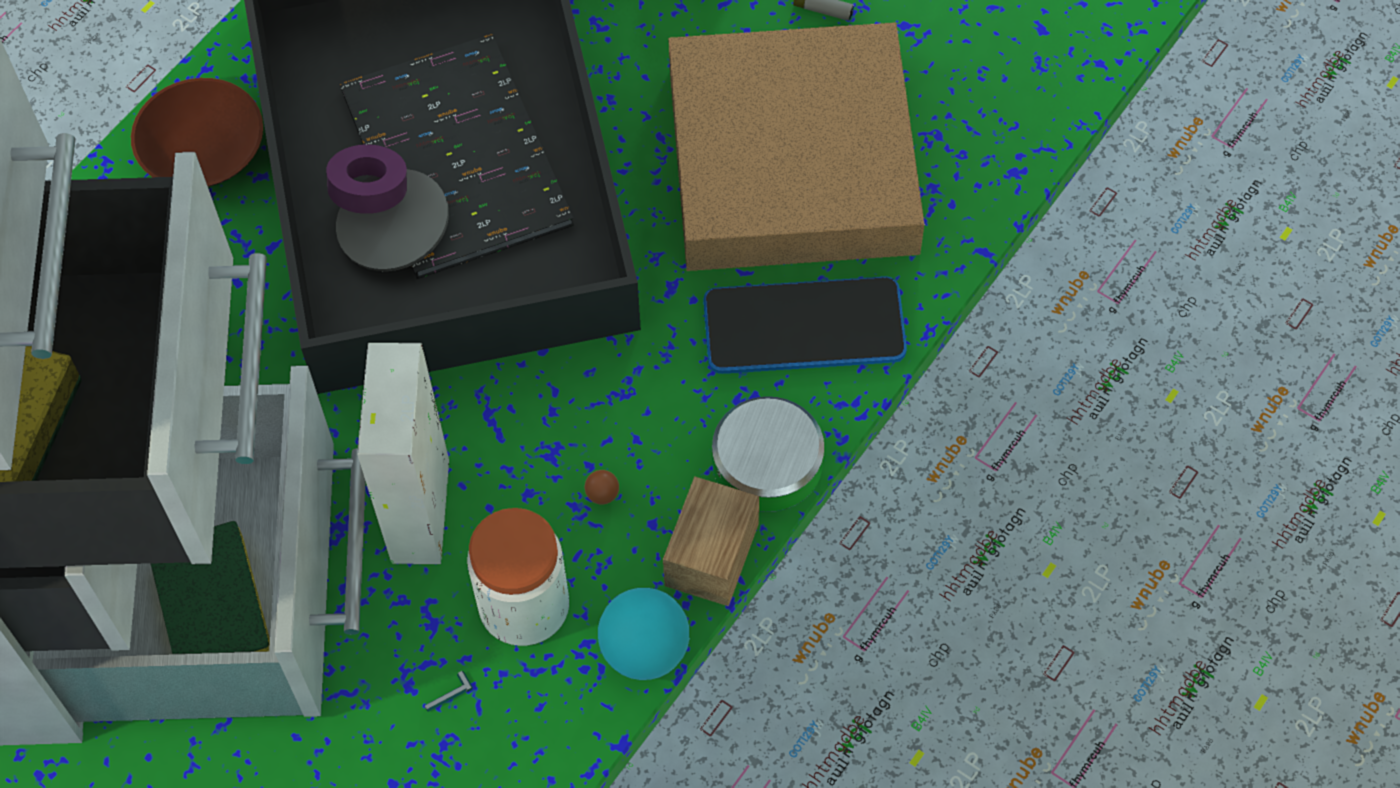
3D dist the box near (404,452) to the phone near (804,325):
0.4 m
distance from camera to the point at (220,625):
1.7 m
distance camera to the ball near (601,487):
1.8 m
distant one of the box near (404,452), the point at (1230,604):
The point at (1230,604)
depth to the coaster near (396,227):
1.9 m
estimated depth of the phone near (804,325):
1.9 m
